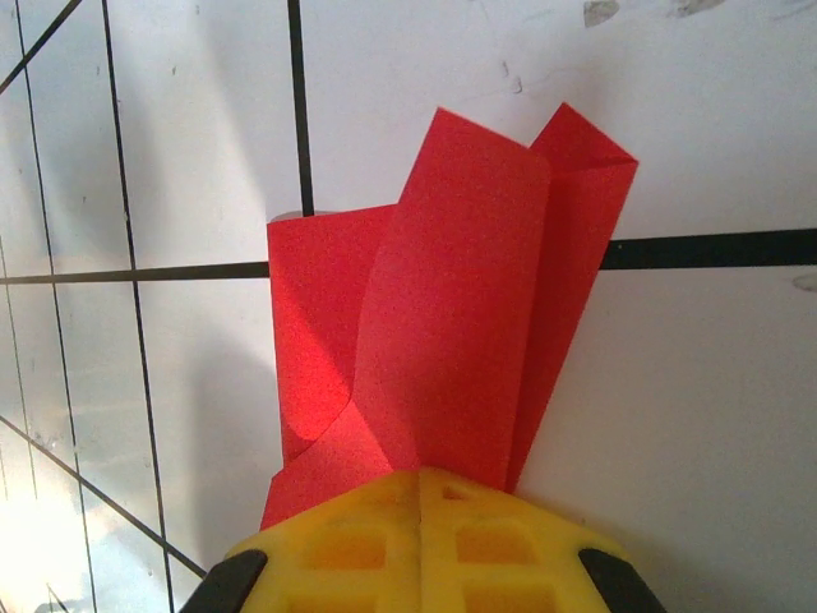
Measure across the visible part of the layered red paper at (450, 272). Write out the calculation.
Physical span ≈ 5.7 cm
Endpoints: (446, 468), (454, 115)
Apparent span = √((454 - 446)² + (468 - 115)²) = 353 px
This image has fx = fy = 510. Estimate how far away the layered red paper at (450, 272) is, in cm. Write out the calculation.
Distance from the camera = focal length · physical span / apparent span = 510 · 5.7 / 353 = 8.2 cm
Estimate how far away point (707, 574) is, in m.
0.065
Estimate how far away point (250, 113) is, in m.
0.119
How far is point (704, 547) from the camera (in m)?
0.065
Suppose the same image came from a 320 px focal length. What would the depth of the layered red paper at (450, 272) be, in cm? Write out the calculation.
Distance from the camera = focal length · physical span / apparent span = 320 · 5.7 / 353 = 5.2 cm
